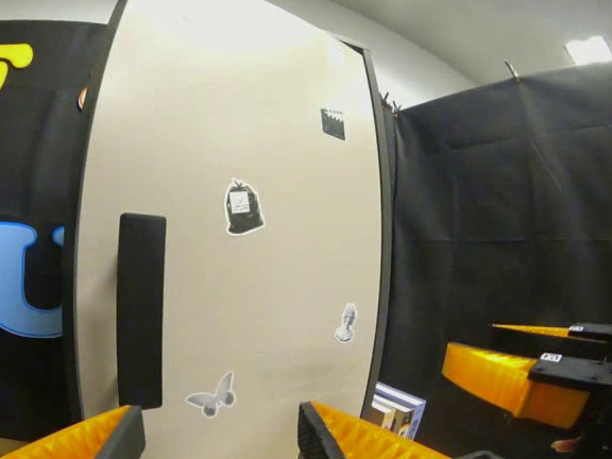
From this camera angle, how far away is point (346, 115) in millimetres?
428

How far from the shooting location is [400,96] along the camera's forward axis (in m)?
1.58

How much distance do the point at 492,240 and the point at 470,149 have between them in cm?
39.6

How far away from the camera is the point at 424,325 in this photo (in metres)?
1.18

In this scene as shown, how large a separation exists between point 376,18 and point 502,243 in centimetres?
155.9

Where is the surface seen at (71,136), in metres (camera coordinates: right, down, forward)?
(-0.553, -0.275, 0.659)

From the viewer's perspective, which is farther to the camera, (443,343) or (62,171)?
(443,343)

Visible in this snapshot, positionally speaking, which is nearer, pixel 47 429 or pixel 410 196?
pixel 47 429

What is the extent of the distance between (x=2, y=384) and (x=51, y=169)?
2.045 feet

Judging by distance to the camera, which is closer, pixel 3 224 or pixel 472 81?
pixel 3 224

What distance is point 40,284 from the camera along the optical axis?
1.905 feet

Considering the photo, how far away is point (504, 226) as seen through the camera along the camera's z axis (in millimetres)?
1076

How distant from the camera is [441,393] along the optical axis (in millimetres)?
1060

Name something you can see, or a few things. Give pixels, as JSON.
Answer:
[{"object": "closed cabinet door", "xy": [233, 286]}]

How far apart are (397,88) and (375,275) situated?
1514mm

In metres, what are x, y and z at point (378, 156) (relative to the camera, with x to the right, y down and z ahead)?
(0.104, -0.113, 0.457)

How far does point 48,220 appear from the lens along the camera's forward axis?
60.8 centimetres

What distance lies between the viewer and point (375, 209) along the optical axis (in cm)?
43.4
